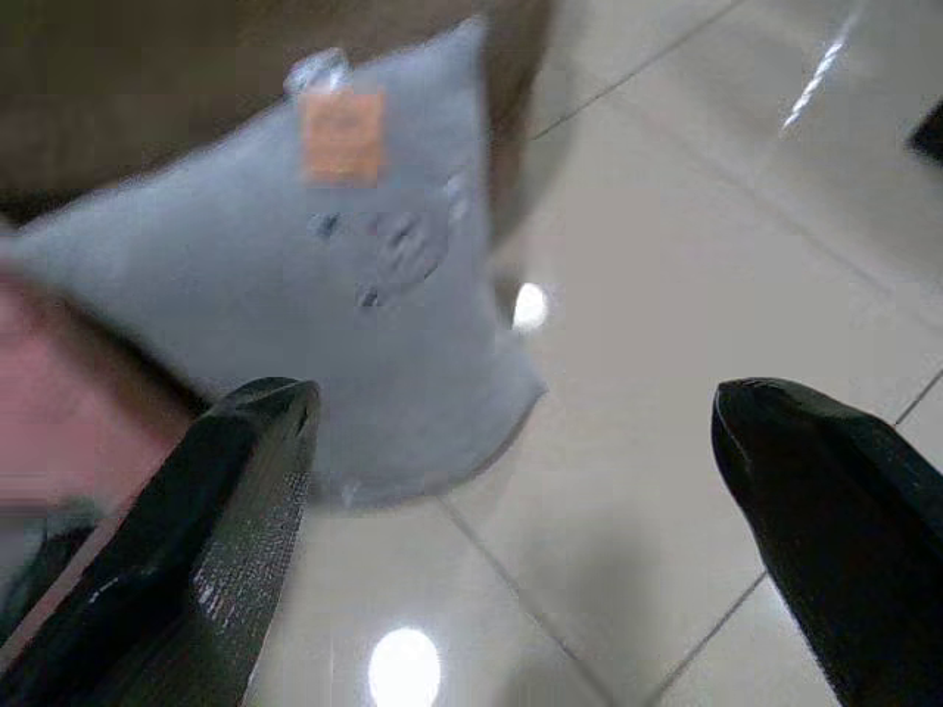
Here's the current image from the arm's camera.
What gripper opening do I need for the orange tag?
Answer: 4.3 cm
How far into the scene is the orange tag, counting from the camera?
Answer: 32.4 cm
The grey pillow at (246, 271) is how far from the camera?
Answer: 33.4 cm
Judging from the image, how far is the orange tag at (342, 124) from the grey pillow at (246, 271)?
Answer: 9.7 cm
